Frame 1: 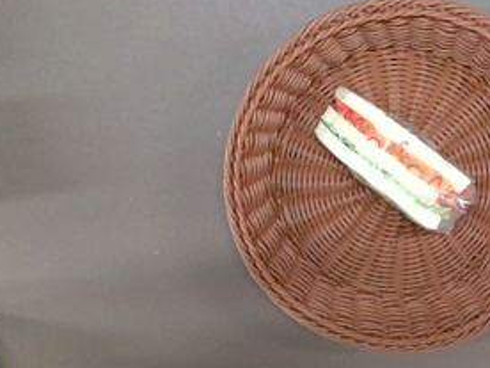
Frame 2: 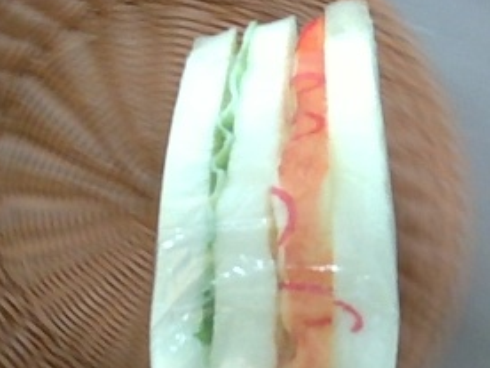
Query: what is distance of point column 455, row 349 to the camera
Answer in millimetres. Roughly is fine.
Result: 374
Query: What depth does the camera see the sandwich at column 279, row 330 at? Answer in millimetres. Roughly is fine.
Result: 123
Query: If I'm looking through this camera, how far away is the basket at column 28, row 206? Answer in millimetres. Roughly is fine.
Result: 395
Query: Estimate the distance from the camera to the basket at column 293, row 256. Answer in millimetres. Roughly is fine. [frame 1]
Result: 609
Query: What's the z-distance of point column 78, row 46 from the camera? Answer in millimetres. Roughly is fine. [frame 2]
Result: 377
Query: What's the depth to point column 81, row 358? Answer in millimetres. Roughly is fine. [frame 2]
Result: 401
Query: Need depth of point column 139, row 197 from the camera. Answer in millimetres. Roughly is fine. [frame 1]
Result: 646
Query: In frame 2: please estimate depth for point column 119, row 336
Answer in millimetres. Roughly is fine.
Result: 392
